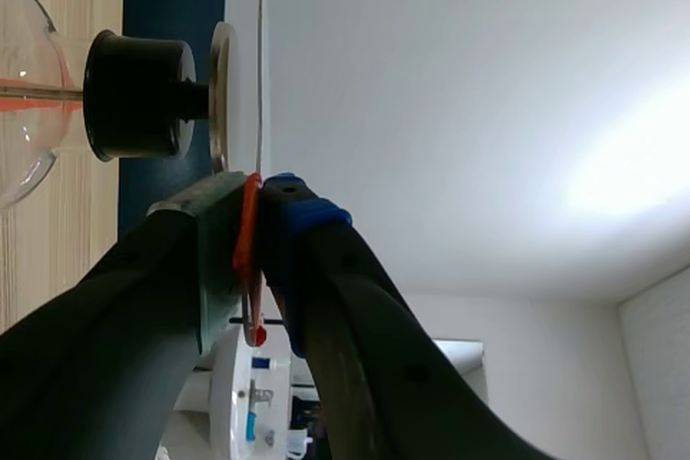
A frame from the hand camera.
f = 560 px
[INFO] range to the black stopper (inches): 6.1
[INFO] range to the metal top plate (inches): 6.0
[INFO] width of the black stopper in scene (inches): 1.3
